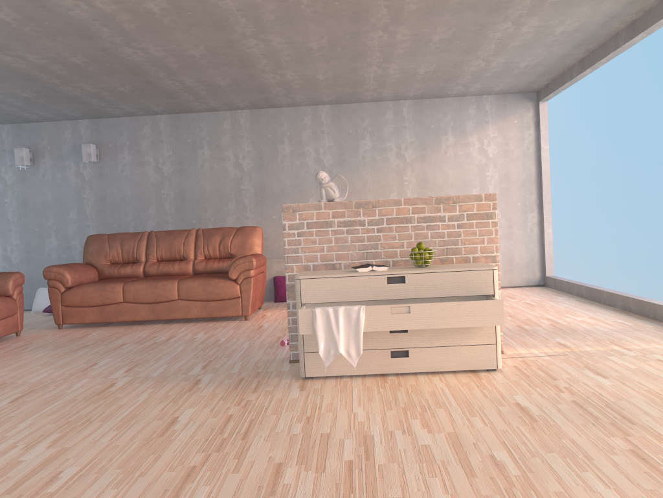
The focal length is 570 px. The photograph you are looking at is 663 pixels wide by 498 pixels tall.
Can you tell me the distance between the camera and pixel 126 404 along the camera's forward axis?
10.1 ft

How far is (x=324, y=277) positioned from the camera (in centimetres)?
336

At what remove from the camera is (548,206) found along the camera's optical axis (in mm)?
7250

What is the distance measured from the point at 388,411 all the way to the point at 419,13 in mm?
3044

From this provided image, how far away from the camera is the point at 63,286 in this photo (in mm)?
5838

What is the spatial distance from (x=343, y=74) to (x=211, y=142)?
2.30 m

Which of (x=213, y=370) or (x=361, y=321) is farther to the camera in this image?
(x=213, y=370)

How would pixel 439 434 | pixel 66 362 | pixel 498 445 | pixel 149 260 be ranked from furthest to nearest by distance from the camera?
1. pixel 149 260
2. pixel 66 362
3. pixel 439 434
4. pixel 498 445

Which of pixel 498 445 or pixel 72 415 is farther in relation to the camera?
pixel 72 415

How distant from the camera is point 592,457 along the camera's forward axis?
2.09 m

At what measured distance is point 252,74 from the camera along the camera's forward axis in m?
5.77

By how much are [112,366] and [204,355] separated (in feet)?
2.08

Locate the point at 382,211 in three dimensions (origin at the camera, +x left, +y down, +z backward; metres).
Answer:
(-0.33, -0.25, -3.78)

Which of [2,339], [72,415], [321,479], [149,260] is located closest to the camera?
[321,479]

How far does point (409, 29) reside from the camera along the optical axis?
469 centimetres

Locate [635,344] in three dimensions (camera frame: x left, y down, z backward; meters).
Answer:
(-2.04, 0.64, -3.85)

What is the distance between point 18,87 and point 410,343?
16.1ft

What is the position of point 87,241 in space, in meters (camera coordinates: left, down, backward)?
(2.81, -0.09, -6.61)

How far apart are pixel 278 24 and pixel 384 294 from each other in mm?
2373

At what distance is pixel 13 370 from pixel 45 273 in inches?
77.5

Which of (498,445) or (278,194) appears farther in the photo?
(278,194)

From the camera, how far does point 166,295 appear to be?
5.77m

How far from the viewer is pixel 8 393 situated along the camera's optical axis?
3.43 meters
